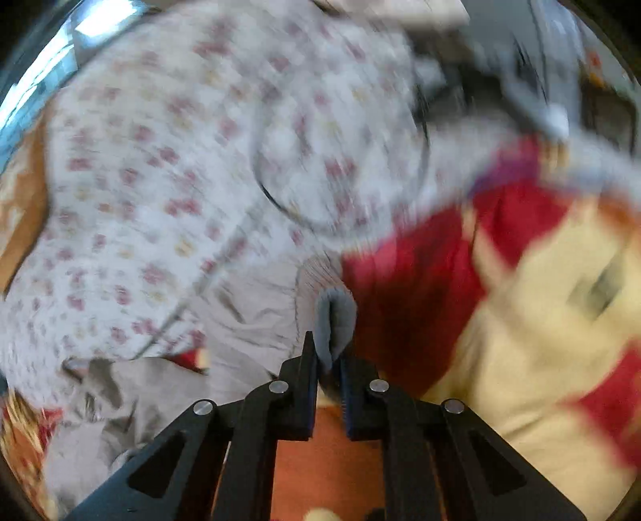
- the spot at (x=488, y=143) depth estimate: 0.203 m
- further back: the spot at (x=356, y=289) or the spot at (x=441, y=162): the spot at (x=441, y=162)
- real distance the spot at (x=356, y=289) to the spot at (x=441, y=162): 0.173 m
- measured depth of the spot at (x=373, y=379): 0.085 m
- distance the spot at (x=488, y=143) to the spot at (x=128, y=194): 0.459 m
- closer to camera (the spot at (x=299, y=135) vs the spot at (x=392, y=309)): the spot at (x=392, y=309)
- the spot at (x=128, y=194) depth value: 0.246 m
